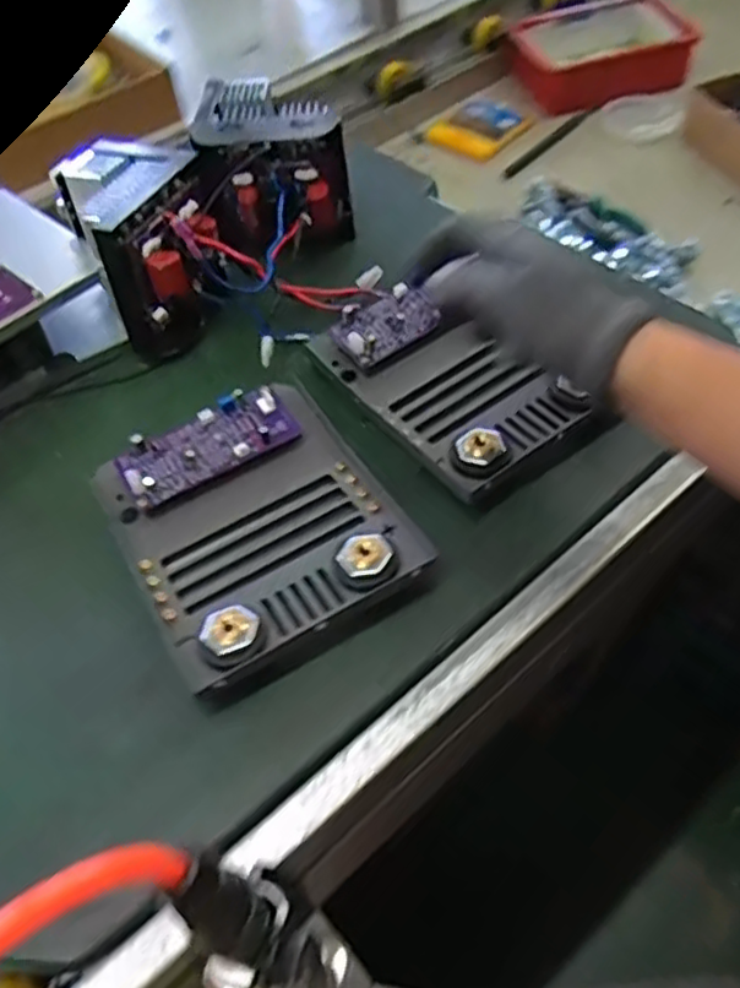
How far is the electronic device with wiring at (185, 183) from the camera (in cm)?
62.4
